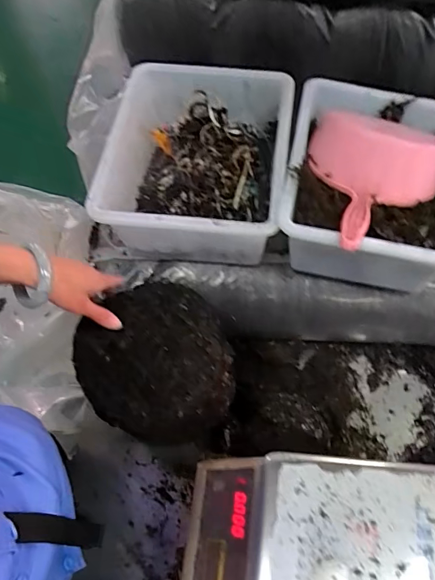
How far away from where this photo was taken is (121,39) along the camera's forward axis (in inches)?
39.93

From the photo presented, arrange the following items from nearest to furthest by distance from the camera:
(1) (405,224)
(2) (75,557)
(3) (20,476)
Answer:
(3) (20,476), (2) (75,557), (1) (405,224)

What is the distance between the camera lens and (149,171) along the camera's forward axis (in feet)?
2.711

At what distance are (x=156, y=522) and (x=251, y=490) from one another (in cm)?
29.8

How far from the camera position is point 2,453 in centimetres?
43.6

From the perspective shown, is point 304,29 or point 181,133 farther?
point 304,29

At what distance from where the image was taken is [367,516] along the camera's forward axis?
37.3 cm

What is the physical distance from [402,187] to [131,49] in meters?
0.689

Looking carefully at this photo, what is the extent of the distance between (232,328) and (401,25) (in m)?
0.687

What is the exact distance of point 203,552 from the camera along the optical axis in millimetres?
434

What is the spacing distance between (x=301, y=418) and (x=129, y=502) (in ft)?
1.111

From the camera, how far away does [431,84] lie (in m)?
1.010

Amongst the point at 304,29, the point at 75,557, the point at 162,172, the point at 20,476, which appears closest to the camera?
the point at 20,476

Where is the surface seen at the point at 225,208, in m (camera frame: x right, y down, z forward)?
(0.018, -0.114, 0.704)

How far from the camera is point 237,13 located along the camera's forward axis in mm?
950

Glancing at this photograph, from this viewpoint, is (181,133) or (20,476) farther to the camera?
(181,133)

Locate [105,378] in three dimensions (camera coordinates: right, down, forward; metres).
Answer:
(-0.153, 0.130, 0.565)

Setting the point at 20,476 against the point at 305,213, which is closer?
the point at 20,476

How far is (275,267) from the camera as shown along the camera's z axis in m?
0.711

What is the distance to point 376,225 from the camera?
60.6cm

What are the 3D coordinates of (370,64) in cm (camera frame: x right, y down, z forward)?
(34.2, -46.4, 99.8)

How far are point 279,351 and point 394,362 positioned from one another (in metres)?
0.240

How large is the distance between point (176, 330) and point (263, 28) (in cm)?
69.9
